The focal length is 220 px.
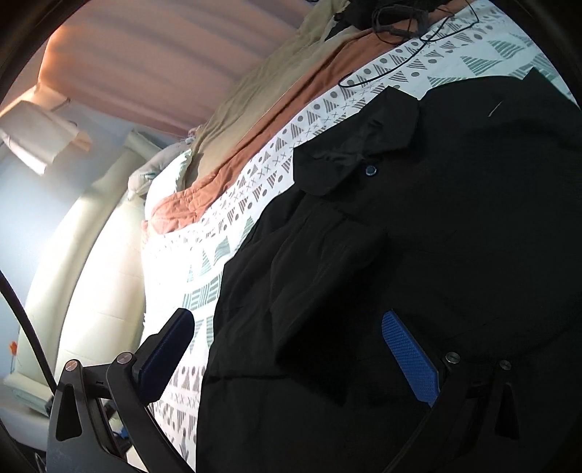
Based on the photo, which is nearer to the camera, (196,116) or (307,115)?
(307,115)

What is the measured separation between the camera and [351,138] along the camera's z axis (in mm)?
230

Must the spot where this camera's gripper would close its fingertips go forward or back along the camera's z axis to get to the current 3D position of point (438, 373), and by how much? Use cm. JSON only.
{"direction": "back", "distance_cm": 7.2}

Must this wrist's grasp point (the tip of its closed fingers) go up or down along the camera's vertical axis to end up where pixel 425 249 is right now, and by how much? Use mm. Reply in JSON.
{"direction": "up", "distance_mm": 36}

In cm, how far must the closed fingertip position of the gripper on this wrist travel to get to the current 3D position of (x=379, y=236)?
7.4

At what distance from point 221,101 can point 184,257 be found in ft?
3.43

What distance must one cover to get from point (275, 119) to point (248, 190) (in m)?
0.23

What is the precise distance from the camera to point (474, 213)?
0.335ft

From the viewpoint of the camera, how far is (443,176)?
5.05 inches

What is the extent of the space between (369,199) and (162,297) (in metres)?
0.66

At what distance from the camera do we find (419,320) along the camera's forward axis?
10.9cm

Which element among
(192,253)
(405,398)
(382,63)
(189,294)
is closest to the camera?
(405,398)

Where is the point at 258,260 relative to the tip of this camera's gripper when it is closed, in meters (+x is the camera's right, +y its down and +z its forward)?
(-0.035, -0.023, 0.123)

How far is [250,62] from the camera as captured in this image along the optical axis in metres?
0.92

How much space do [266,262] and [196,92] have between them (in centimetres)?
133.7

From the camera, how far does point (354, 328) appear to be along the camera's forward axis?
0.14 metres

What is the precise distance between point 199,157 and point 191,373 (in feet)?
2.86

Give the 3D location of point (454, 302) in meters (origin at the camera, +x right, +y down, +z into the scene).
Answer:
(0.088, 0.029, 0.098)

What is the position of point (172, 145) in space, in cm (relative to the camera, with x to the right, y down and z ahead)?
(-71.1, -62.4, 118.2)

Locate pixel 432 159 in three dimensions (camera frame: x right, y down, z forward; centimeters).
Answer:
(10.8, -6.7, 14.1)

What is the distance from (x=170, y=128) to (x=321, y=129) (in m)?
1.39

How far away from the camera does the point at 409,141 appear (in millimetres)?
160

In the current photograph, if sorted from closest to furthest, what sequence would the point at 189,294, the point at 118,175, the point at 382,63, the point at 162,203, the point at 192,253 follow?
the point at 382,63 → the point at 189,294 → the point at 192,253 → the point at 162,203 → the point at 118,175

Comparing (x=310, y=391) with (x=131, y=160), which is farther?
(x=131, y=160)

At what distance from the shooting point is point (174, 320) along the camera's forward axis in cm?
8.9

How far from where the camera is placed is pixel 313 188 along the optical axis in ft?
0.77

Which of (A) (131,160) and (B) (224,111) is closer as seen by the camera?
(B) (224,111)
